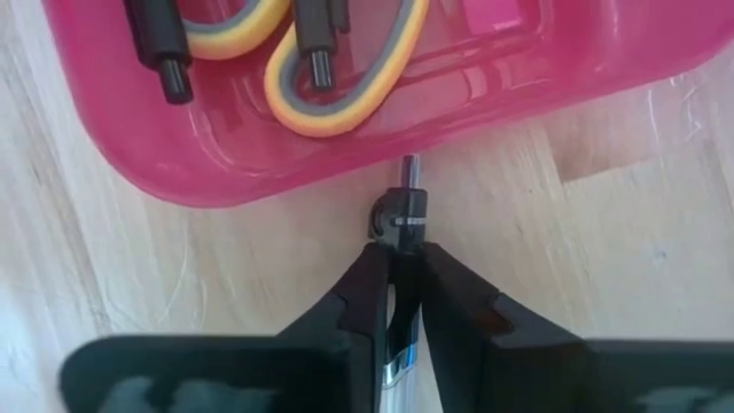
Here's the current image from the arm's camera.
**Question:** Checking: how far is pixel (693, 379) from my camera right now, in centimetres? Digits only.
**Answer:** 3.5

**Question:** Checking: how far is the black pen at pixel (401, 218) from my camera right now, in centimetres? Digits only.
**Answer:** 10.3

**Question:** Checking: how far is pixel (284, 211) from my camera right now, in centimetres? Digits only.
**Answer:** 10.9

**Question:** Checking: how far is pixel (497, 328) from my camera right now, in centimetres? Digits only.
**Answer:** 6.3

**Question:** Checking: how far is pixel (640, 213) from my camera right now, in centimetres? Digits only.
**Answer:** 10.9

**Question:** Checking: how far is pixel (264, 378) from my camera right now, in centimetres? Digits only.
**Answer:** 3.4

